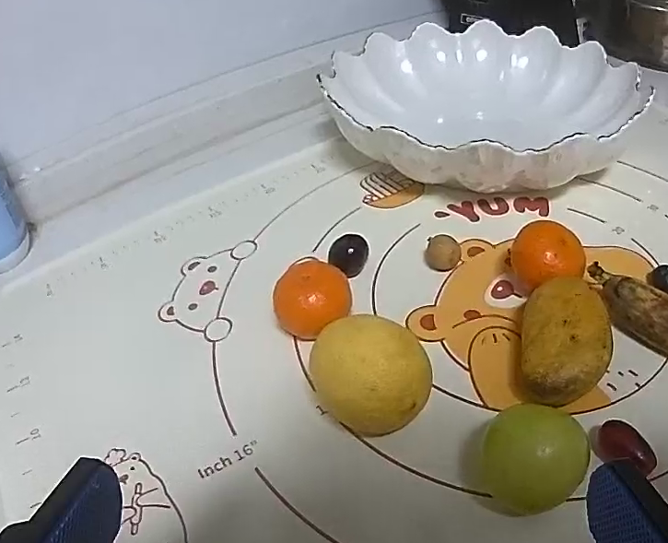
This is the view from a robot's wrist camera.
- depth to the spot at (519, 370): 293 millimetres
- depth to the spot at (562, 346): 262 millimetres
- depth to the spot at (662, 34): 585 millimetres
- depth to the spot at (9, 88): 431 millimetres
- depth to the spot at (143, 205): 484 millimetres
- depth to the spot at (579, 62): 501 millimetres
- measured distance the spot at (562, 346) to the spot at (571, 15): 526 millimetres
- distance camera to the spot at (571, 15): 607 millimetres
